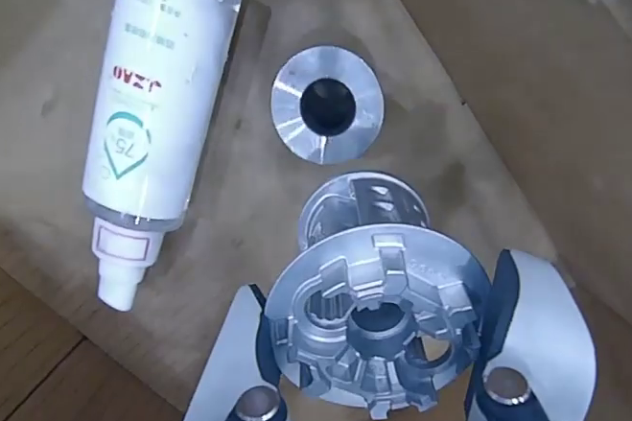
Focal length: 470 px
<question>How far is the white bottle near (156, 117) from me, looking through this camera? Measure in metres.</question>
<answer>Maybe 0.172 metres.</answer>
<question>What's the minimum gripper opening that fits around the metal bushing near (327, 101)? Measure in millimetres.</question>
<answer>About 47 millimetres.</answer>
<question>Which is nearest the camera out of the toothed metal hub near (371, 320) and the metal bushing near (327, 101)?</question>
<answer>The toothed metal hub is closest.</answer>
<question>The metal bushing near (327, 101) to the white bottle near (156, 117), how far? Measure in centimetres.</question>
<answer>Just about 6.6 centimetres.</answer>
